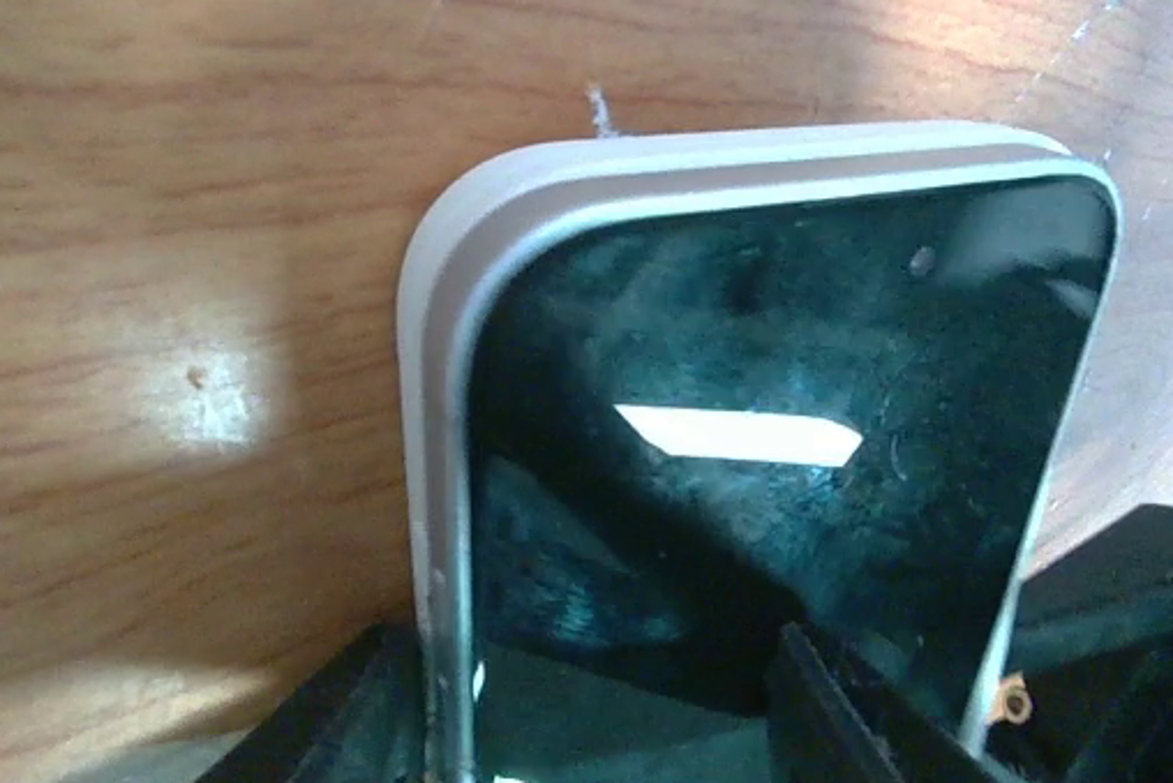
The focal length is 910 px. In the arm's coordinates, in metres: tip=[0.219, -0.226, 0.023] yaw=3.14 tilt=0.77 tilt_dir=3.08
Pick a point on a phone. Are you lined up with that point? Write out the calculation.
Phone: at (740, 382)
Where the gripper would land if it went straight down: (598, 679)
Offset right in the picture: about 0.010 m
Offset up in the picture: about 0.034 m
Picture right, in the arm's axes = (cos(yaw), sin(yaw)) = (cos(3.14), sin(3.14)) = (-1.000, 0.002)
Picture up, in the arm's axes = (-sin(yaw), cos(yaw)) = (-0.002, -1.000)
Move = offset right * picture right + offset up * picture up = 0.010 * (-1.000, 0.002) + 0.034 * (-0.002, -1.000) = (-0.010, -0.034) m
Goal = tip + move = (0.219, -0.226) + (-0.010, -0.034) = (0.209, -0.260) m
Length of the move = sqrt((-0.010)^2 + (-0.034)^2) = 0.035 m
Lined up (within 0.02 m)? 0.035 >= 0.02, so no
